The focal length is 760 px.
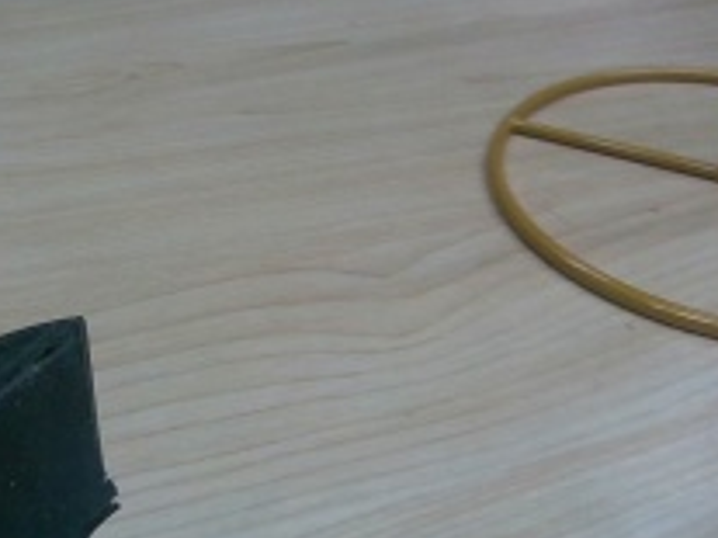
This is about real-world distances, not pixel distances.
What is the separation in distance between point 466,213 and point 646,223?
0.184ft

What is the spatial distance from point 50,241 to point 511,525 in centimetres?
16.4

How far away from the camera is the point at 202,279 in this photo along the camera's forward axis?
22.0 cm

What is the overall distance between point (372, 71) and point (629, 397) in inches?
7.68

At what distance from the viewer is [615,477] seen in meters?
0.16

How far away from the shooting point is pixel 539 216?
9.35 inches

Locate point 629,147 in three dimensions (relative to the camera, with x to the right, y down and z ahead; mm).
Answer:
(95, -42, 264)

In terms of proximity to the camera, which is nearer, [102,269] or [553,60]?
[102,269]

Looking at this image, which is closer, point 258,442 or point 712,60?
point 258,442

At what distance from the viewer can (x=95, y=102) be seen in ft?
1.01

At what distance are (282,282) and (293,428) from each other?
0.177 feet

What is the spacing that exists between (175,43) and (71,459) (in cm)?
30.0

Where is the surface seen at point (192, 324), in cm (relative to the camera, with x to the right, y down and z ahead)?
(-4.5, 1.5, 20.4)

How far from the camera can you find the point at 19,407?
7.4 centimetres

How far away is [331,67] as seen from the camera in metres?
0.33

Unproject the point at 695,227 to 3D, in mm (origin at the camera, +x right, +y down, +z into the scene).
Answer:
(105, -13, 232)

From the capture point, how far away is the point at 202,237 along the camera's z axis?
235 millimetres

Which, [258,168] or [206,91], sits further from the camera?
[206,91]

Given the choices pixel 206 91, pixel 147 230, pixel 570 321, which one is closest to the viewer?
pixel 570 321

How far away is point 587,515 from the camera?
0.504 ft

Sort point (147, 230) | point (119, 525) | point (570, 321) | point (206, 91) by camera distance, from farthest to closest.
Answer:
point (206, 91) → point (147, 230) → point (570, 321) → point (119, 525)

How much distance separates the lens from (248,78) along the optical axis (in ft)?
1.06

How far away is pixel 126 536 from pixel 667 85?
0.27 metres
